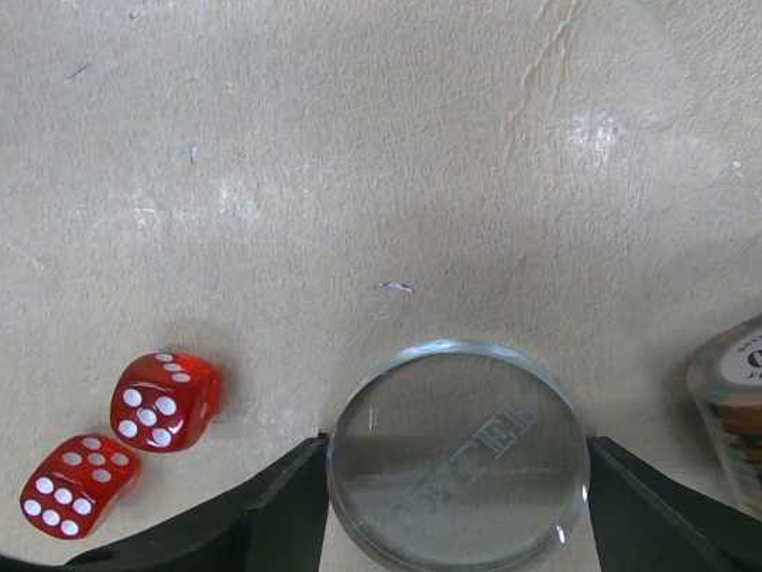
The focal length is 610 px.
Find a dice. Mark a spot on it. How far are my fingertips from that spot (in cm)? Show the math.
Where the fingertips would meet: pixel (459, 448), depth ≈ 14.6 cm
Dice: pixel (165, 391), depth ≈ 13.2 cm
Forward = object depth - fingertip depth = 13.2 - 14.6 = -1.4 cm
Right of the fingertips ≈ -6.4 cm
Down from the fingertips ≈ -1.5 cm
Distance = sqrt(forward^2 + right^2 + down^2) = sqrt((-1.4)^2 + (-6.4)^2 + (-1.5)^2) = 6.7 cm
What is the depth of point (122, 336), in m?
0.147
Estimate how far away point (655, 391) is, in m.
0.150
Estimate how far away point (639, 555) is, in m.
0.093
